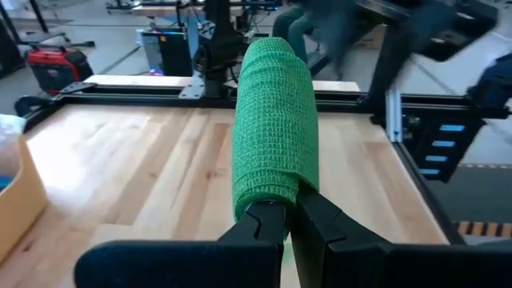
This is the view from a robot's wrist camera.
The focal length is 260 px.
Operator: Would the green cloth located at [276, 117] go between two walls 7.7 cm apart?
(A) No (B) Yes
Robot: B
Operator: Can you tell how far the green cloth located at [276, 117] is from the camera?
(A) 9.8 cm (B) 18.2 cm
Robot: A
